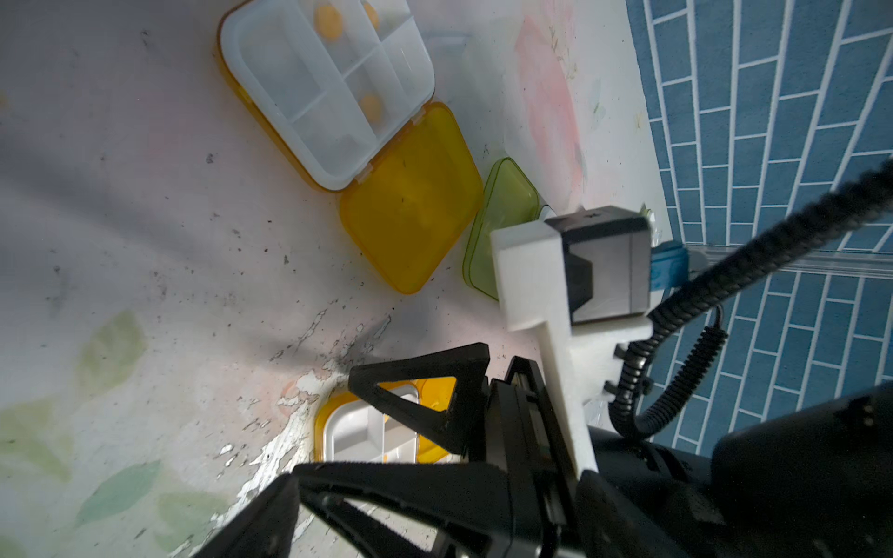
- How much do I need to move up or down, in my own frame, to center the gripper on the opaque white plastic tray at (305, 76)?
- Up 10.9 centimetres
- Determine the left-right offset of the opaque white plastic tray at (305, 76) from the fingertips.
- Left 6.0 centimetres
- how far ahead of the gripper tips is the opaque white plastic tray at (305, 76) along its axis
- 10.9 centimetres
